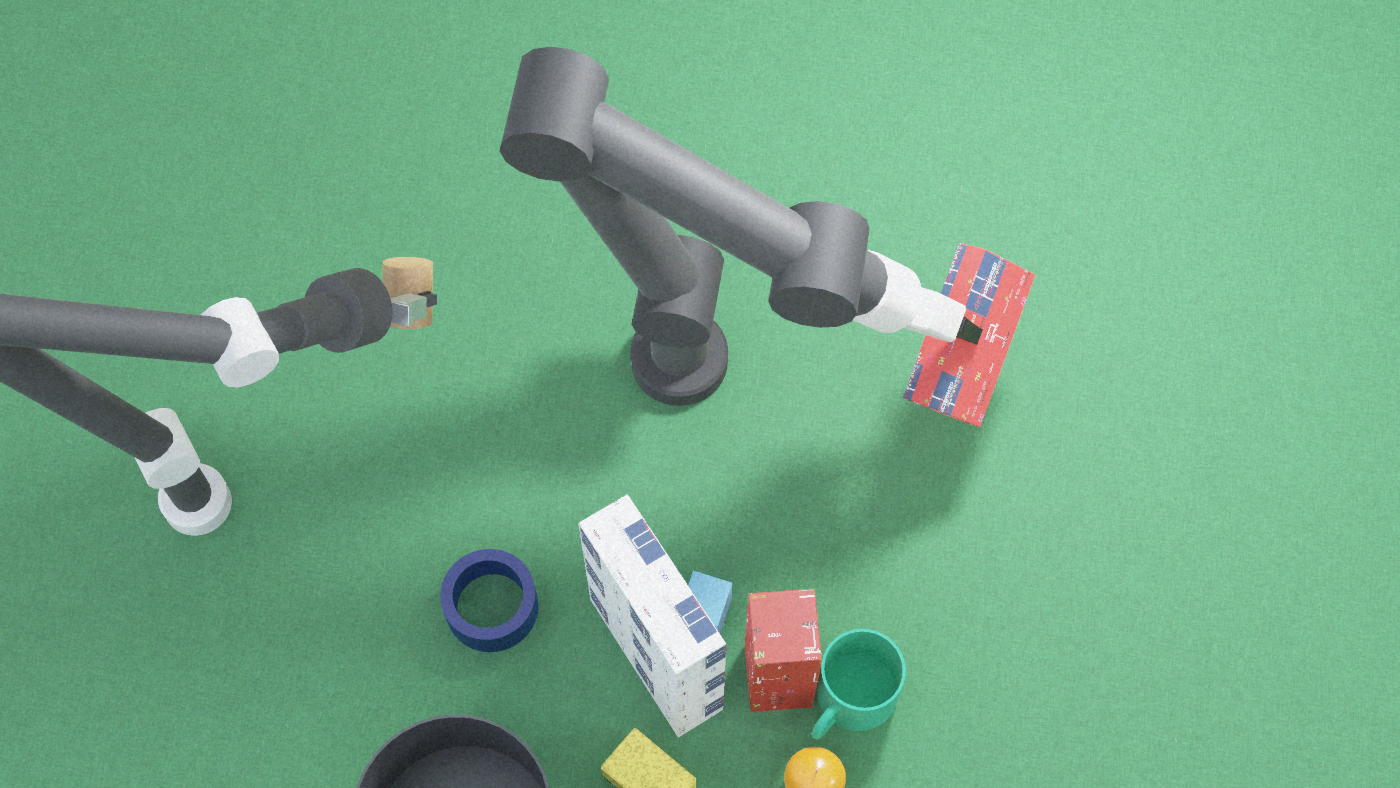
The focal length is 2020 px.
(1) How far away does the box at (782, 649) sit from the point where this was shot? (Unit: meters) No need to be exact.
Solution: 2.0 m
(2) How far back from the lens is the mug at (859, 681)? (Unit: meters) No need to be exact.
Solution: 2.2 m
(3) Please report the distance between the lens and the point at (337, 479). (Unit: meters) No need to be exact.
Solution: 2.3 m
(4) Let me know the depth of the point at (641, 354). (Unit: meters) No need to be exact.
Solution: 2.3 m
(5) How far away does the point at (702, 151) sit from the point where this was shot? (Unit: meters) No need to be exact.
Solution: 2.4 m
